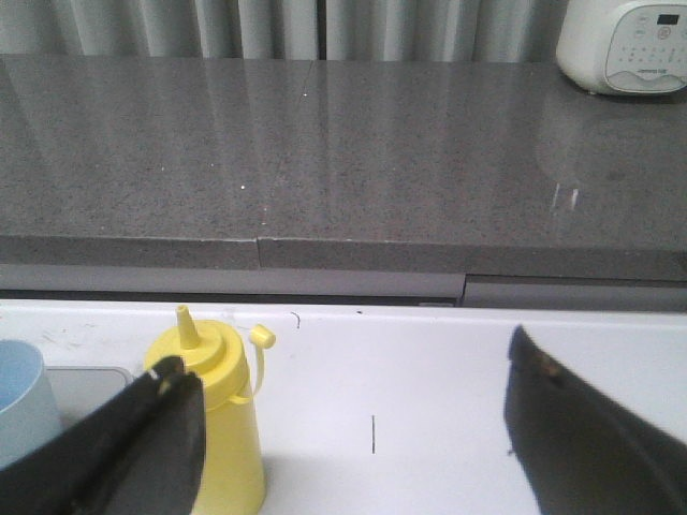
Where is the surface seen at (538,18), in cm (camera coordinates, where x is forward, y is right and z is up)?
(103.6, 38.5, 44.0)

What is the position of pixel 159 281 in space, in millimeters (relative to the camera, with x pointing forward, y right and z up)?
(598, -204, -41)

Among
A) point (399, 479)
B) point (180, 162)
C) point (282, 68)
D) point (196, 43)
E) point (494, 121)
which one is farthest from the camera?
point (196, 43)

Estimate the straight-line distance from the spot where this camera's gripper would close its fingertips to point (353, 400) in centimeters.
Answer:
39.6

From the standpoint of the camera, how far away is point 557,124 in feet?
2.595

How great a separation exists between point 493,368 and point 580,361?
8.9cm

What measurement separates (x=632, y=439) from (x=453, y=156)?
0.658 meters

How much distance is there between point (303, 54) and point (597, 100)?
22.09 inches

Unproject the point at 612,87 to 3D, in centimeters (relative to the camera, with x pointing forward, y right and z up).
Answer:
(84.4, 43.1, 25.0)

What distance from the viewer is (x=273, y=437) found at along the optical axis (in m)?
0.465

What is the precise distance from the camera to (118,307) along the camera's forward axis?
0.604m

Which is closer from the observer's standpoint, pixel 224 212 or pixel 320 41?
pixel 224 212

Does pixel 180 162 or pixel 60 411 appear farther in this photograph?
pixel 180 162

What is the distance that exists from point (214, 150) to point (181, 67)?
1.296 ft

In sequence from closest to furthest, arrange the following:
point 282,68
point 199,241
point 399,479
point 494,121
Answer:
point 399,479
point 199,241
point 494,121
point 282,68

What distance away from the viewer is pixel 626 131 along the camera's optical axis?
2.521 feet

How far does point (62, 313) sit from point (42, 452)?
58.6 centimetres

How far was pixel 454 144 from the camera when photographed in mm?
740

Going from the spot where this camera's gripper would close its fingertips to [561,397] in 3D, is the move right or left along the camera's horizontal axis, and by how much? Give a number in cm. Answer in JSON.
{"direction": "right", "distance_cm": 3.4}

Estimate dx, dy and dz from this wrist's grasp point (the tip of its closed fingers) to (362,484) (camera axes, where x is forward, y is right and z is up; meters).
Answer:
(0.313, 0.015, -0.161)

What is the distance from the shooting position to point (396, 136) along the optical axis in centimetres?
76.0

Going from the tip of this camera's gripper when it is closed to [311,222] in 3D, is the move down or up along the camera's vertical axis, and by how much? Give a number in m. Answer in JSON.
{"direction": "up", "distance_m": 0.057}

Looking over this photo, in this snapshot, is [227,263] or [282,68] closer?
[227,263]

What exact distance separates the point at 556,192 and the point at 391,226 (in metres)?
0.213

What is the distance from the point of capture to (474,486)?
427 millimetres

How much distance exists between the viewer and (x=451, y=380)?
0.515 meters

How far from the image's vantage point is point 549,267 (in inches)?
21.80
